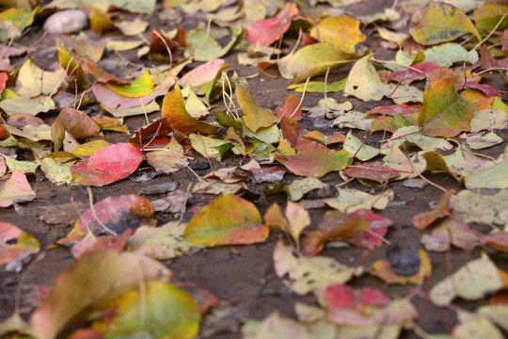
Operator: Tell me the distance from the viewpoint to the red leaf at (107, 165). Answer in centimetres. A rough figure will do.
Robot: 63
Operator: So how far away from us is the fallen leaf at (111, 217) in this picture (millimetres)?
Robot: 563
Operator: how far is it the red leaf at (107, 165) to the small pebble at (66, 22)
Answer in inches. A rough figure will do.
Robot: 14
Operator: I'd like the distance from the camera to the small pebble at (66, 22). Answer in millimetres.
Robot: 926
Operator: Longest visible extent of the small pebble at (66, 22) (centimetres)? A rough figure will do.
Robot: 5
